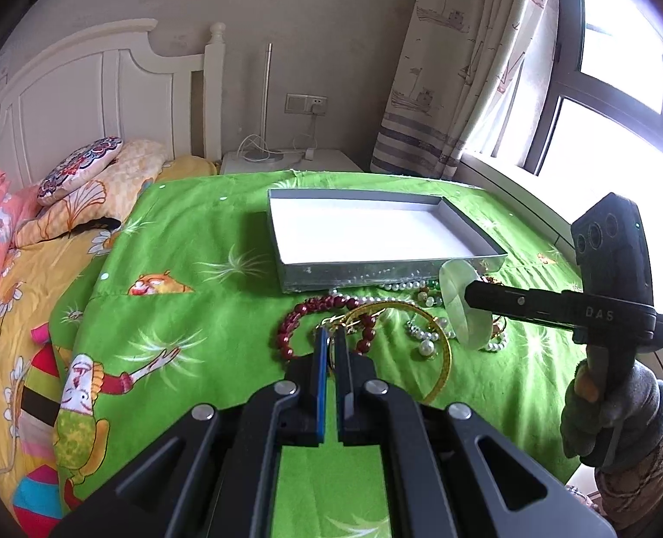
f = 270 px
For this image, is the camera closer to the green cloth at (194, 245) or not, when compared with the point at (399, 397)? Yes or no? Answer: No
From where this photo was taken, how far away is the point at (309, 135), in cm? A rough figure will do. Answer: It's 106 centimeters away.
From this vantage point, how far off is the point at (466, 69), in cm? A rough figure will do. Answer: That's 59 centimeters.
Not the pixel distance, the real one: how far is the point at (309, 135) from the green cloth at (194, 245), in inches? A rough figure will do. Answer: Around 38 inches, point to point.
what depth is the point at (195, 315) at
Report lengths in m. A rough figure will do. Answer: Roughly 0.21 meters.
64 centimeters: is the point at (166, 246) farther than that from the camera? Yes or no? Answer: No
